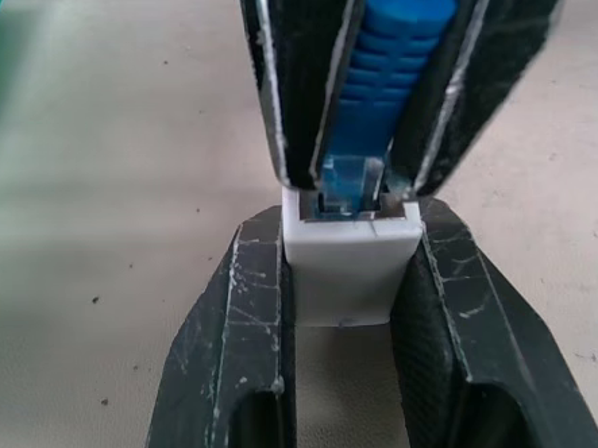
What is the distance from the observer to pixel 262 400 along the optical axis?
2.31 inches

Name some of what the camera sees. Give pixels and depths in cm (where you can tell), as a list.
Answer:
- white coupler (350, 262): 7.4 cm
- blue cable (396, 64)

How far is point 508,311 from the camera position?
0.217ft

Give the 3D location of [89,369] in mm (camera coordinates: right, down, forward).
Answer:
(-34, 24, 88)

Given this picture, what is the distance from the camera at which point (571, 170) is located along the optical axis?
0.332 ft

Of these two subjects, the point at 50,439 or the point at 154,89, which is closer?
the point at 50,439

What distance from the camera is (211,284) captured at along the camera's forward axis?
0.233ft

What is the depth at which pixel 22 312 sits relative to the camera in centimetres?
9.4

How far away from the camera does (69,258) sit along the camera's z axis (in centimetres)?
9.8

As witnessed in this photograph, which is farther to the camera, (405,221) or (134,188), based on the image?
(134,188)

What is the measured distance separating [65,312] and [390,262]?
0.187 ft

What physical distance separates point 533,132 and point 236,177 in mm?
59

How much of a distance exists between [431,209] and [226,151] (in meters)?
0.045

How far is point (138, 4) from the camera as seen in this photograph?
0.131m

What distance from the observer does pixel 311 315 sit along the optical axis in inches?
3.39

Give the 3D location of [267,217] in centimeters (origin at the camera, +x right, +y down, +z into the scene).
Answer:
(-0.5, -0.1, 8.1)

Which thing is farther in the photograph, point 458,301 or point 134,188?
point 134,188
